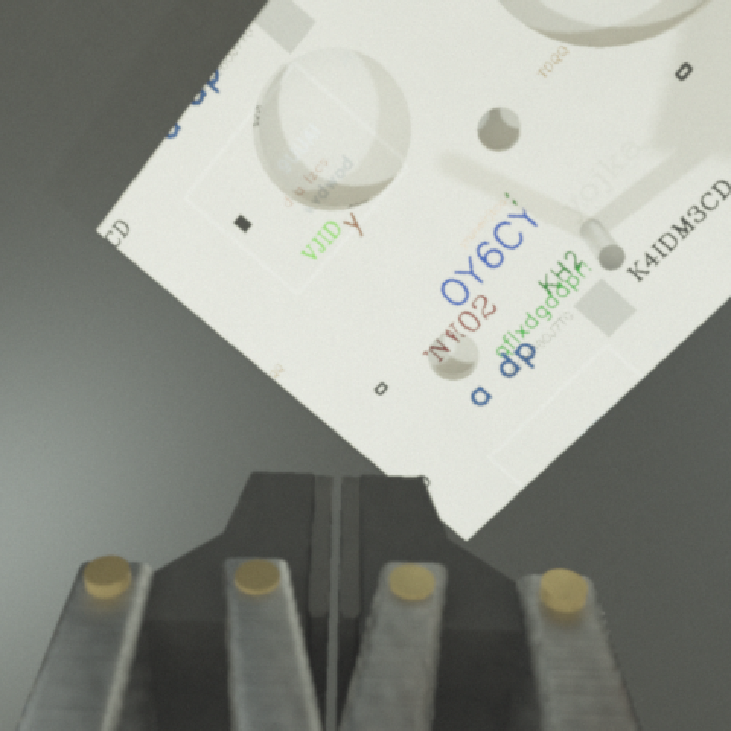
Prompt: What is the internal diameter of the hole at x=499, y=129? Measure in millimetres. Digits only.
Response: 8

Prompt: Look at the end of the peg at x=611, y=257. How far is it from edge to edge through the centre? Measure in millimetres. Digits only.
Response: 4

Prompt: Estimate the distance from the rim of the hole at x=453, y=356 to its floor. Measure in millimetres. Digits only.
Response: 4

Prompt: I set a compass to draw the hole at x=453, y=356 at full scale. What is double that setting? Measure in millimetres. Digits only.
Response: 10

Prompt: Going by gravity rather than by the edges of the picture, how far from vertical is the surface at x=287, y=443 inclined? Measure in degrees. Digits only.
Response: 90

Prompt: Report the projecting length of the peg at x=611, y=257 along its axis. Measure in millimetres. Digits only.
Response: 24

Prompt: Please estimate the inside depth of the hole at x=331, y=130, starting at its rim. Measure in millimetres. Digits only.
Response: 6

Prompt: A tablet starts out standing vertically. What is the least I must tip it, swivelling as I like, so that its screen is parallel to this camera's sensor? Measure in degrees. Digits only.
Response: 71

